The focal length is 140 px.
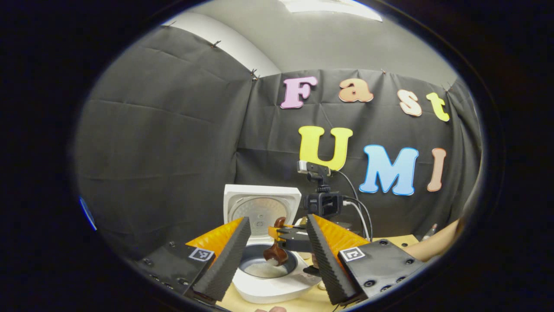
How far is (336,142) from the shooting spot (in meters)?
0.820

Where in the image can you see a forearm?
(433, 245)

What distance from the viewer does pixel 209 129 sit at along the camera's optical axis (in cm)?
87.5

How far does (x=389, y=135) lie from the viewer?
655mm

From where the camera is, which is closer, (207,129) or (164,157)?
(164,157)

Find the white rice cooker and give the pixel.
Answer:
[268,291]

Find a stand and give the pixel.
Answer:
(322, 203)

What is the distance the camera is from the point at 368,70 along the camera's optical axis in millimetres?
726

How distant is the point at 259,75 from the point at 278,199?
1.553 meters

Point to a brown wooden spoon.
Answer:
(276, 255)

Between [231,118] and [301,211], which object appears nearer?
[301,211]

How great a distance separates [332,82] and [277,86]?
1.607 feet

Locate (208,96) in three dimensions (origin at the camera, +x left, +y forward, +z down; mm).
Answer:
(510, 822, -513)

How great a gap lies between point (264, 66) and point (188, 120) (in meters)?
2.244

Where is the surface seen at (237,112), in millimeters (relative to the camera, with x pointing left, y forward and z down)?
(346, 1088, -447)

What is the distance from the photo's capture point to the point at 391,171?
619 millimetres

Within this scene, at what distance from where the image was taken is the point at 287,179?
36.82 inches

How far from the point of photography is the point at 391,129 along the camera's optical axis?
25.56 inches

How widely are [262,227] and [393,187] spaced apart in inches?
30.33

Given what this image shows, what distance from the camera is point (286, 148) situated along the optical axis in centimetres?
96.9

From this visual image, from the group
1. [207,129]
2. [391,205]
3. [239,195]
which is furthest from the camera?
[207,129]
